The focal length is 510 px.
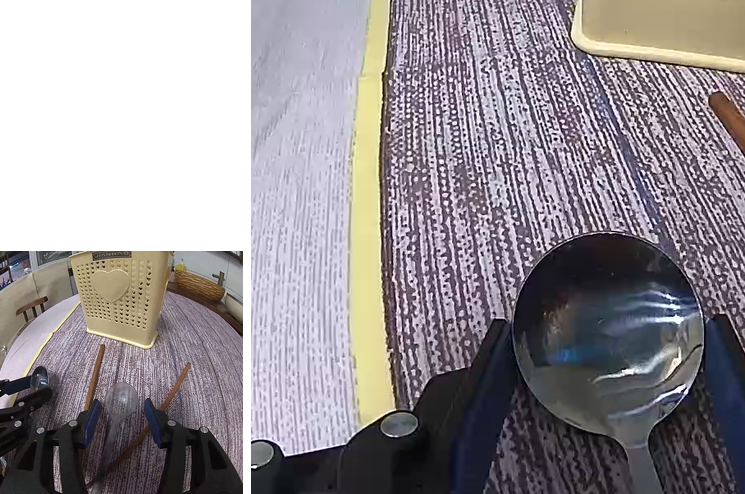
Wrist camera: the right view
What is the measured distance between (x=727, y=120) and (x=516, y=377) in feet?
0.407

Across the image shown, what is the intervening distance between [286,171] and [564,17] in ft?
0.463

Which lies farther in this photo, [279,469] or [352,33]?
[352,33]

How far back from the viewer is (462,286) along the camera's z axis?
143 mm

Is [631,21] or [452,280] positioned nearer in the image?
[452,280]

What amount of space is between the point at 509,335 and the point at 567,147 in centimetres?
7.9

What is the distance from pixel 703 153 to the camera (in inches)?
6.47

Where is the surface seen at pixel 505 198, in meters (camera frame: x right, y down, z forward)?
(0.002, -0.015, 0.158)

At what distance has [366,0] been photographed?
0.239 meters

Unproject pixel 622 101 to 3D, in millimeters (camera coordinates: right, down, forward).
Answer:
(46, -55, 181)

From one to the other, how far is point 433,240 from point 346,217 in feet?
0.105

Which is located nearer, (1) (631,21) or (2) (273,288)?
(2) (273,288)

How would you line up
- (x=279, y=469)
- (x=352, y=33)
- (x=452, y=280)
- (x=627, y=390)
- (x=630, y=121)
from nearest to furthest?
(x=279, y=469), (x=627, y=390), (x=452, y=280), (x=630, y=121), (x=352, y=33)

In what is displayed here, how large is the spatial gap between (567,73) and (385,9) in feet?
0.352

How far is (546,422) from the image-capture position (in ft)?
0.393

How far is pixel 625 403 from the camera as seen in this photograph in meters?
0.106

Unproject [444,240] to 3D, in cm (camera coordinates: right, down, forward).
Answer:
(-1.6, -0.2, 15.2)

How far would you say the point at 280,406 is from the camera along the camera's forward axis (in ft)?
0.413

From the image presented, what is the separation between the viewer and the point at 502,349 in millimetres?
112

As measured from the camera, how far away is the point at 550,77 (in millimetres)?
191

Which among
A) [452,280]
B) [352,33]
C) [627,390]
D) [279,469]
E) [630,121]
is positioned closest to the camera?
[279,469]

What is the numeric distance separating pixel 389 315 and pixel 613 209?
7.5 cm

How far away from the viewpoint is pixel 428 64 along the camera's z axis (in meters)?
0.202
